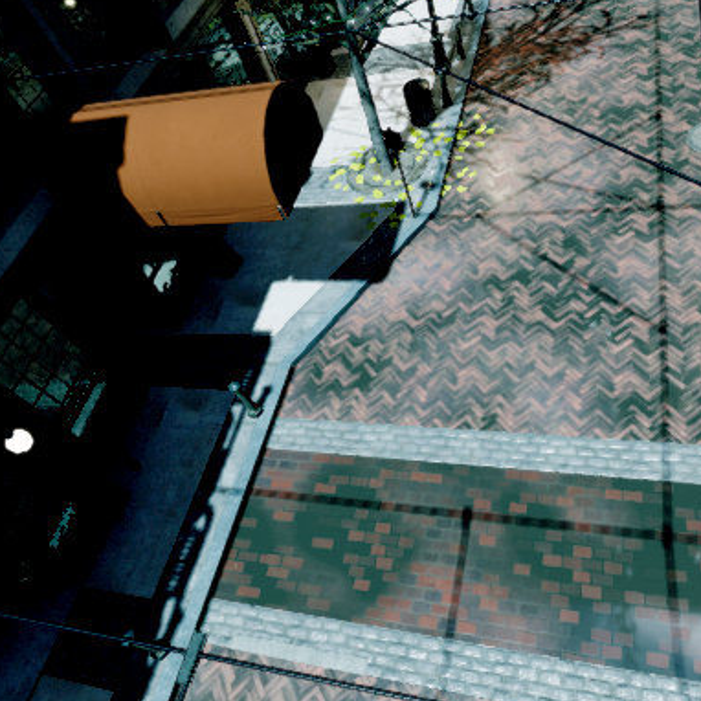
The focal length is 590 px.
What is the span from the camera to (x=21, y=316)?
367 inches

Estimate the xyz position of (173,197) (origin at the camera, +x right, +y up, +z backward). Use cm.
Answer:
(-243, 211, -880)

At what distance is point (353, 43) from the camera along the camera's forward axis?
11.4 m

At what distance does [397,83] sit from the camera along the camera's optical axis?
1567 centimetres

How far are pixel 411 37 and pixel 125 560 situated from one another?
1497cm

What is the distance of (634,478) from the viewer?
25.5ft

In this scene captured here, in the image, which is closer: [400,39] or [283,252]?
[283,252]

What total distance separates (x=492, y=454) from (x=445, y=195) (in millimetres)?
6294

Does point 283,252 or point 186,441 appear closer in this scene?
point 186,441

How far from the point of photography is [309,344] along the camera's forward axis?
11.1 metres

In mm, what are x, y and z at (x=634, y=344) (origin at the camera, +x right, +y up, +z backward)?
(4601, 94, -9088)

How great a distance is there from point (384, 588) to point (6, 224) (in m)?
7.42

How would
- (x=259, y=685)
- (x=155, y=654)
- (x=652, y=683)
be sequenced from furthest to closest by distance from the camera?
(x=155, y=654)
(x=259, y=685)
(x=652, y=683)

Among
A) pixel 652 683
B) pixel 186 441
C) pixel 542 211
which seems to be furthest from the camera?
pixel 542 211

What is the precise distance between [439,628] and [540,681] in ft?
4.65

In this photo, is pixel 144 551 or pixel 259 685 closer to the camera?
pixel 259 685

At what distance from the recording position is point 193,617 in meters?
8.53

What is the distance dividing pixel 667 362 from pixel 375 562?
543cm

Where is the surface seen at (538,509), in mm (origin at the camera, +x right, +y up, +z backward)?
(2692, -2273, -7968)

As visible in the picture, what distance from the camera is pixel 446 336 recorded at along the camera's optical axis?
34.0ft

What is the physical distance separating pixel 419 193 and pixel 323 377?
15.6 feet

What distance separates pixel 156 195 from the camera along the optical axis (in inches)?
349

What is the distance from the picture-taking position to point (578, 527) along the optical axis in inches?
300
